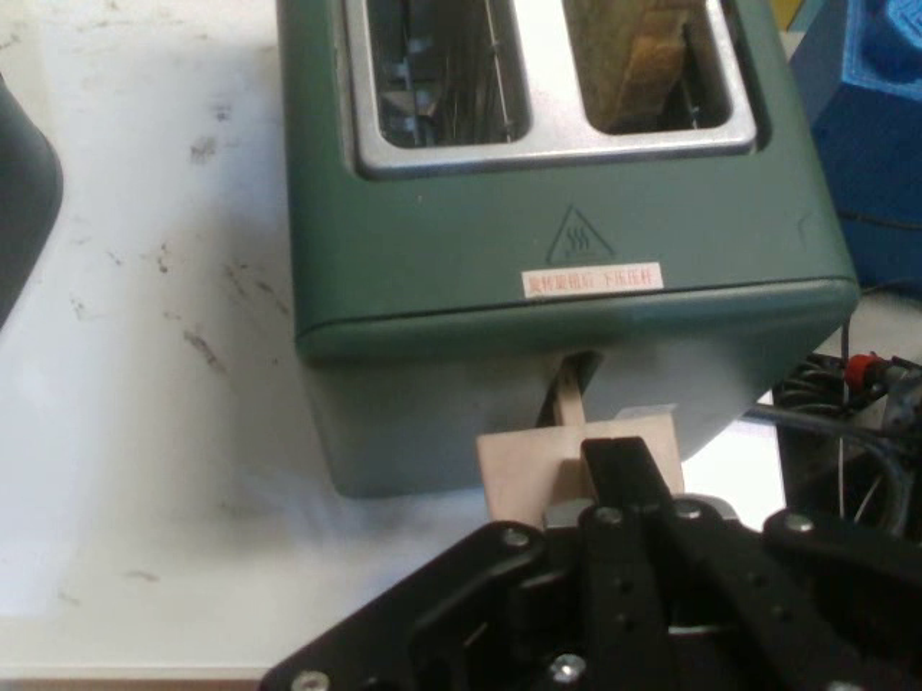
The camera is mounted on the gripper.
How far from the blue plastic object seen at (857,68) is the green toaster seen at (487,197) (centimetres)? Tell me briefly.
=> Approximately 66.4 centimetres.
